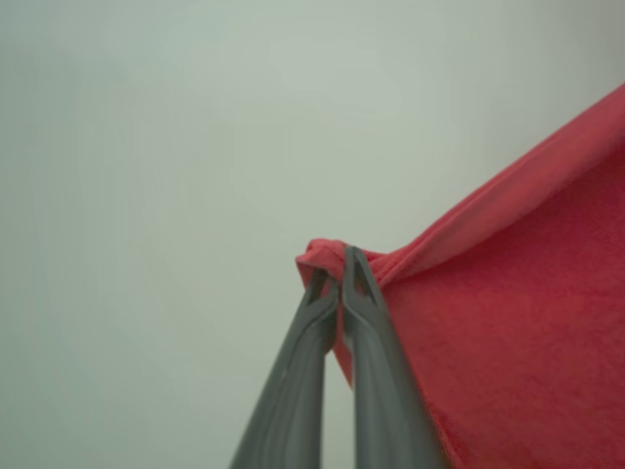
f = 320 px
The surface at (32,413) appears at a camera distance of 46.0 cm.
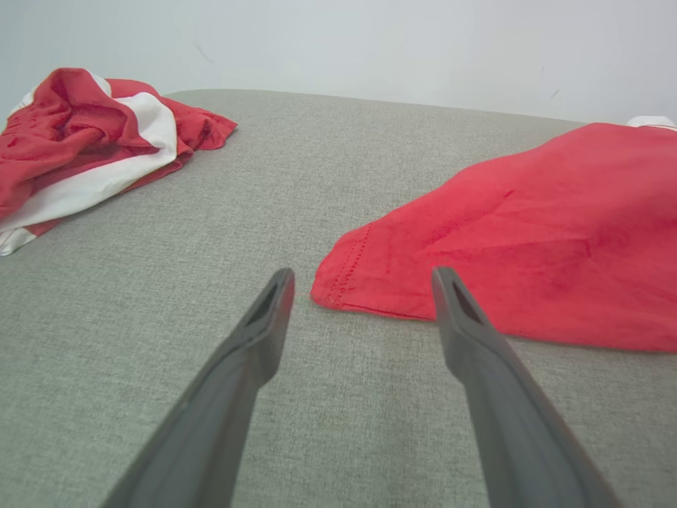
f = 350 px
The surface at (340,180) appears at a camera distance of 26.6 cm.
